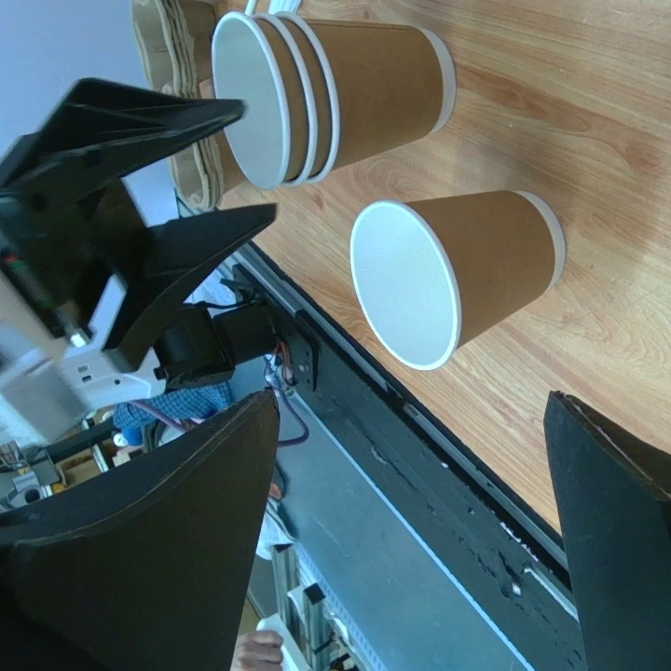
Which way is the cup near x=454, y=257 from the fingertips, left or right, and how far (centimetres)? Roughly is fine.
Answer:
2 centimeters to the right
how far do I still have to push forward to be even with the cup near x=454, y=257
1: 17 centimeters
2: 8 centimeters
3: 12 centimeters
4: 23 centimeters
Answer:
3
